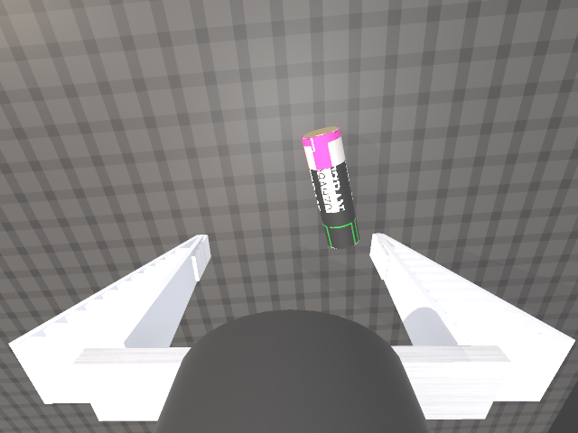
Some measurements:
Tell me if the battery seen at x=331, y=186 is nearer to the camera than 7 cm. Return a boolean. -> false
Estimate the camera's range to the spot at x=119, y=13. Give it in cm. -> 13.2 cm
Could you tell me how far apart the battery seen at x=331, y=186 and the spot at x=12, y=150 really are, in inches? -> 7.4 in
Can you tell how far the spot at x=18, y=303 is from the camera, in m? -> 0.210 m
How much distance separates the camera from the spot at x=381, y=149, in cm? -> 16.1 cm
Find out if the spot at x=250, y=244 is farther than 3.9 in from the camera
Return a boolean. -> true
